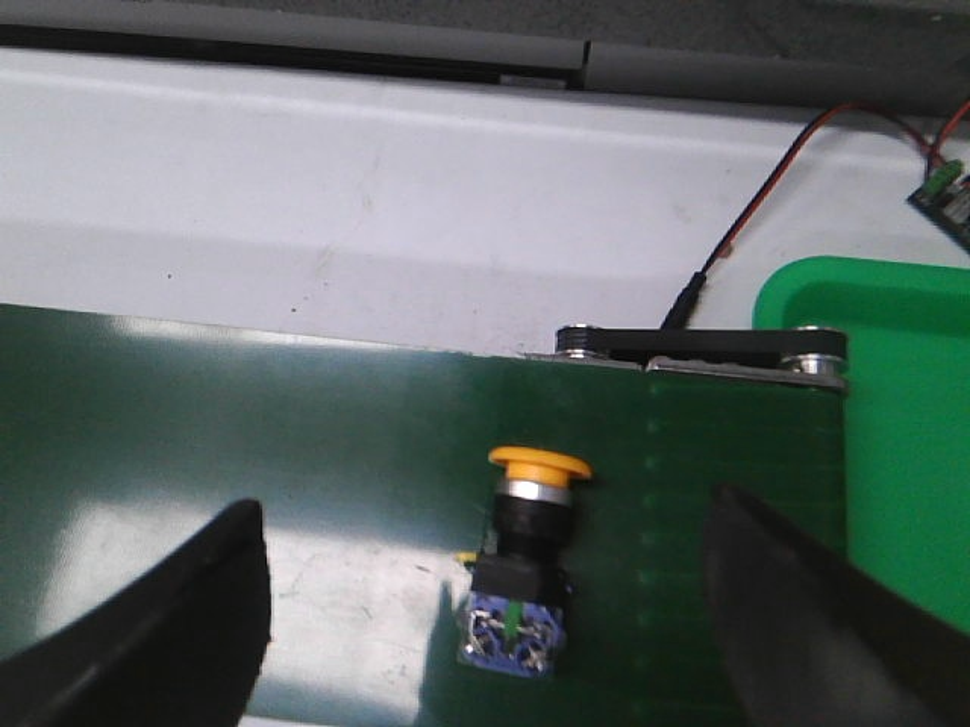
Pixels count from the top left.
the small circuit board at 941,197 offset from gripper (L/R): Right 232 mm.
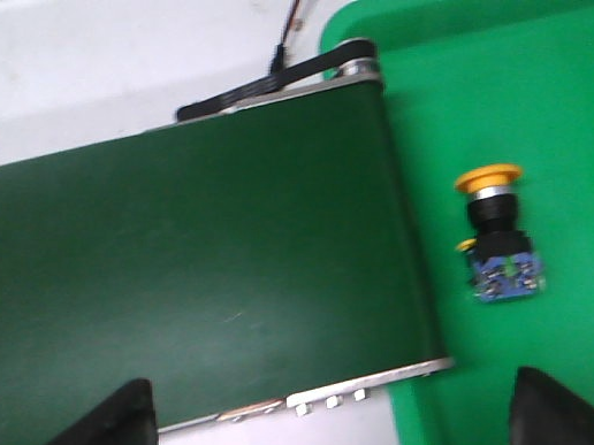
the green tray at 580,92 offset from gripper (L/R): Right 157 mm.
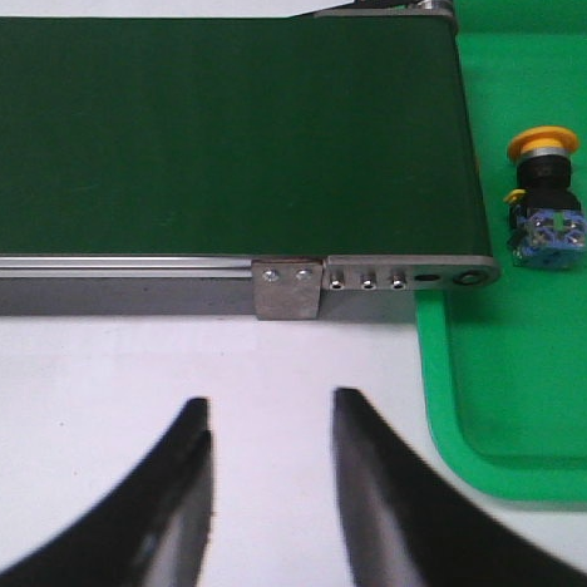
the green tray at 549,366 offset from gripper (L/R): Right 143 mm.
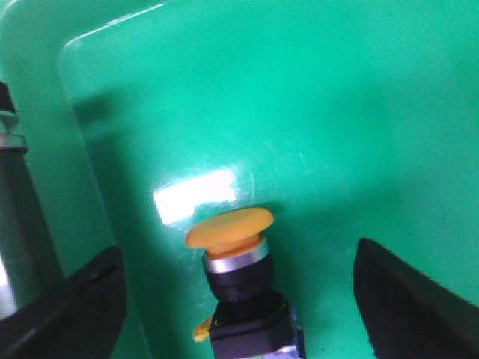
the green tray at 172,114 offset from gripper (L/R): Left 36 mm.
